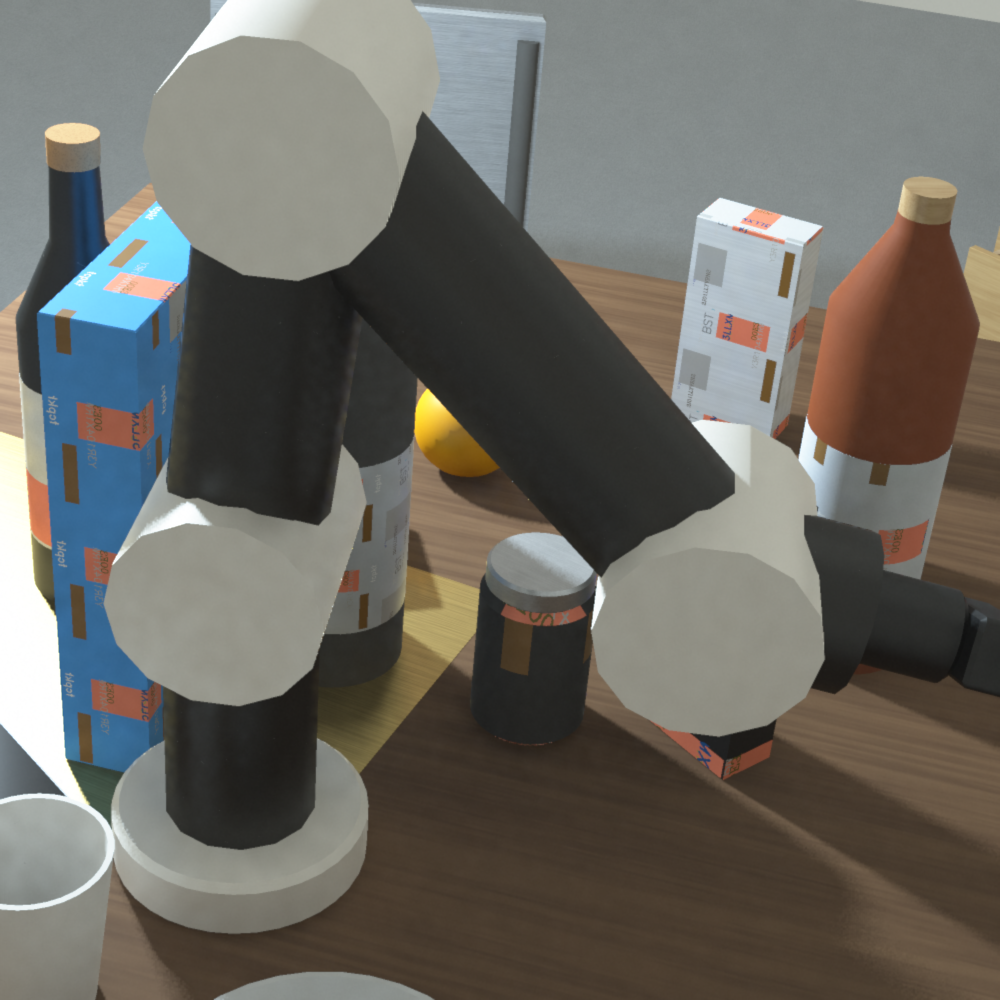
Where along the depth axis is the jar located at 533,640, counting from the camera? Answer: Maybe 106.1cm.
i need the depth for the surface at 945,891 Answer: 103.2cm or so.
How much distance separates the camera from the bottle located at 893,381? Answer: I'd estimate 107.9cm.
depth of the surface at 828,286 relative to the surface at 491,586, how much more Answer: My estimate is 268.1cm.
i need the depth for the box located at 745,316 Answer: The depth is 138.0cm.
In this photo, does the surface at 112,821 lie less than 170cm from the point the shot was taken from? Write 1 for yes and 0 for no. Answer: 1
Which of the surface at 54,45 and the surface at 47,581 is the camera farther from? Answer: The surface at 54,45 lies farther out.
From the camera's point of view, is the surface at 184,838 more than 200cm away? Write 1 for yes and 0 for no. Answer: 0
